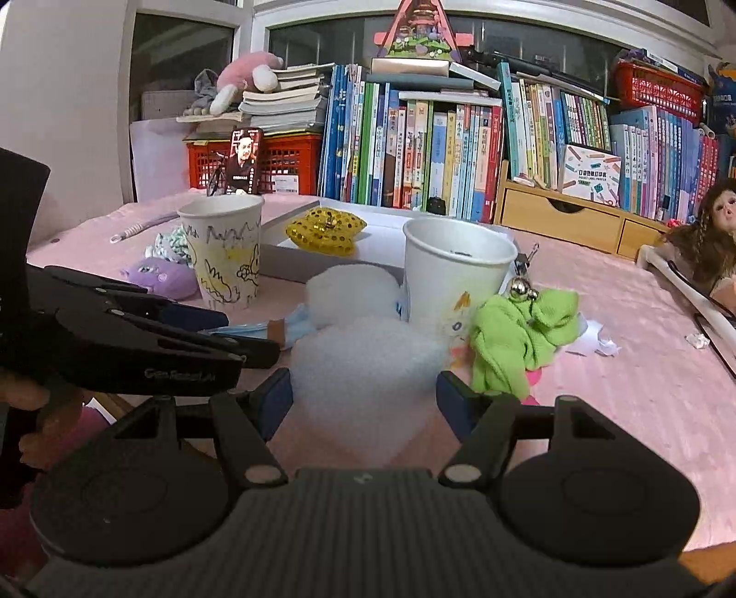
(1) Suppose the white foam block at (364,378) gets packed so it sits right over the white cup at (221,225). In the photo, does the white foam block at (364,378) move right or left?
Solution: left
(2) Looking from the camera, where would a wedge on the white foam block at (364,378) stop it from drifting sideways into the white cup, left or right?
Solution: left
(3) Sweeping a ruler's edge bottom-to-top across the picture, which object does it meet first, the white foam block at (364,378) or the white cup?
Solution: the white foam block
